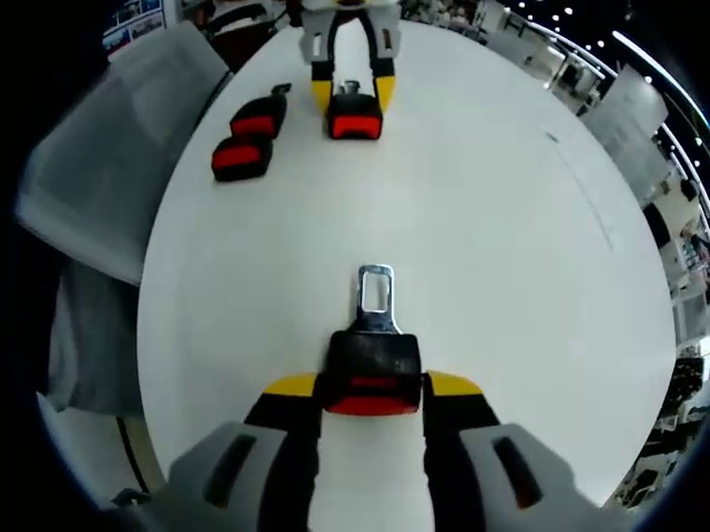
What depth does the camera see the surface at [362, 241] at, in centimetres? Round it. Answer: 17 cm
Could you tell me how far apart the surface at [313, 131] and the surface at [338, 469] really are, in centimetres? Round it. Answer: 29 cm
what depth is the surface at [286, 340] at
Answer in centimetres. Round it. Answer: 14 cm
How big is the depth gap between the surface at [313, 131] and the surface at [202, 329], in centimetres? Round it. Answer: 8 cm
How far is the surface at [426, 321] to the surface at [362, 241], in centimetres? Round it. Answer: 7 cm
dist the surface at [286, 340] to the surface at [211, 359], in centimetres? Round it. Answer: 6 cm
